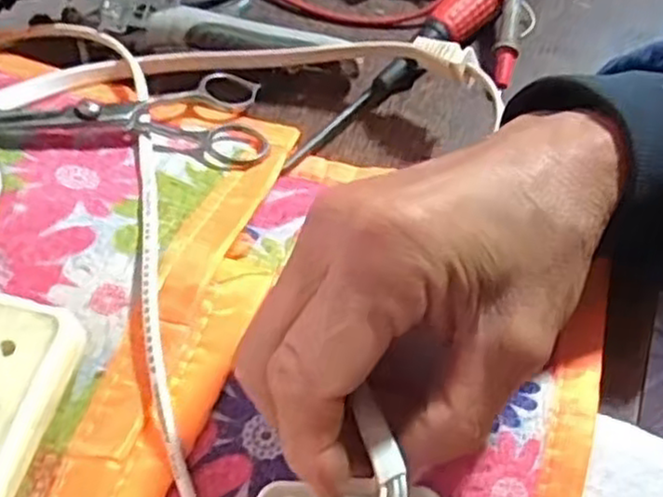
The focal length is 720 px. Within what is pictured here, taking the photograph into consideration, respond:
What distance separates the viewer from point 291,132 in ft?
1.141

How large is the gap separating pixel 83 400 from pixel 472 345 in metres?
0.134

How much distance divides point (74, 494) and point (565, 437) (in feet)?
0.532

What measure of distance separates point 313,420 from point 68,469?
96mm

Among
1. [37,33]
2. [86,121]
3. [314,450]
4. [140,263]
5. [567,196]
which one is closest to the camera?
[314,450]

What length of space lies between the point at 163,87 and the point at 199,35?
0.100 feet

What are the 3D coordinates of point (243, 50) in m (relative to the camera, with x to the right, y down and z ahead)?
(-0.039, -0.092, 0.360)

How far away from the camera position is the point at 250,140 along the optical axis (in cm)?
34.0

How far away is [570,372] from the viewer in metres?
0.257

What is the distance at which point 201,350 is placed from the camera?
0.264 m

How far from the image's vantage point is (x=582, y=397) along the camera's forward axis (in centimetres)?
24.8

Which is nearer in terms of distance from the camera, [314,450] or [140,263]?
[314,450]

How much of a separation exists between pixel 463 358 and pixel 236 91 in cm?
20.3

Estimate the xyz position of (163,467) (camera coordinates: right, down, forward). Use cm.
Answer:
(-5.5, 7.3, 24.1)

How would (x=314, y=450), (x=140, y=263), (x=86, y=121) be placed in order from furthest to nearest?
(x=86, y=121) > (x=140, y=263) > (x=314, y=450)

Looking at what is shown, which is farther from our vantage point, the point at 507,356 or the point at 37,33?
the point at 37,33

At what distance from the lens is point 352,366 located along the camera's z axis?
18.6cm

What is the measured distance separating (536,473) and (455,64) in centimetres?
18.4

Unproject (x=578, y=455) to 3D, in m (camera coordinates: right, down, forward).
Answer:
(0.086, 0.072, 0.235)

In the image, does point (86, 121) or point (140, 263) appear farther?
point (86, 121)

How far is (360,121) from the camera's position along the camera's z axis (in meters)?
0.354

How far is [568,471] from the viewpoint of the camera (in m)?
0.232

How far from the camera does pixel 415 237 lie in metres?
0.186
